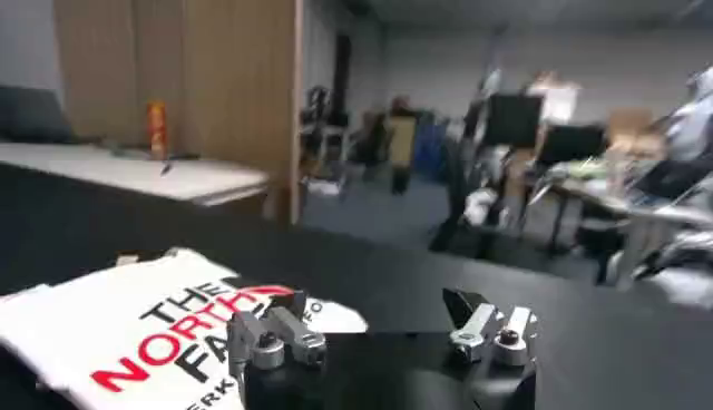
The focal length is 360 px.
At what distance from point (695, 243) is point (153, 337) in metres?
2.056

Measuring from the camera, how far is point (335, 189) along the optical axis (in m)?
4.612

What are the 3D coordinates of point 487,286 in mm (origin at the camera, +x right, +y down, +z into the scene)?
(187, 112, 529)

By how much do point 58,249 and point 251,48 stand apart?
4.141 feet

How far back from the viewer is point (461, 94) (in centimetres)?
723.9

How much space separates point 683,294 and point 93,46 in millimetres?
3720

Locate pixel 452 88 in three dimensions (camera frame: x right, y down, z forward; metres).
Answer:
(1.883, -2.440, 7.281)

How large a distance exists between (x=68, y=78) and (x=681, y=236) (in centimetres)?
325.8

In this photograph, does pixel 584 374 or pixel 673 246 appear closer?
pixel 584 374

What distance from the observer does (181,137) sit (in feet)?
5.675

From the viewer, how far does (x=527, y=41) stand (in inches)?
265.58

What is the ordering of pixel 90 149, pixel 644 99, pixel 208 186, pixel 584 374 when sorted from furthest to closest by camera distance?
pixel 644 99 → pixel 90 149 → pixel 208 186 → pixel 584 374

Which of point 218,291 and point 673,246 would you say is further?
point 673,246

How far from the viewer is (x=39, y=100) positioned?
4.377 feet

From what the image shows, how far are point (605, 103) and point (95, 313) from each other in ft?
25.716

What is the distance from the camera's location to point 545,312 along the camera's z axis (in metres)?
0.472

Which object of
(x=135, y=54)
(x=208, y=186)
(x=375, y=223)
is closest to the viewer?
(x=208, y=186)

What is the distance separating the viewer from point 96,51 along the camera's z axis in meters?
1.920

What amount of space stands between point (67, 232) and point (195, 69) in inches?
48.70

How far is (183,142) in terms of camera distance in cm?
172.0

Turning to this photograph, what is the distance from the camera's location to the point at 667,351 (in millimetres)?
410

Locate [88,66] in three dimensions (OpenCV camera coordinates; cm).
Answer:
(-148.2, -78.6, 196.2)

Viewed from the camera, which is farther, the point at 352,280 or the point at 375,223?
the point at 375,223
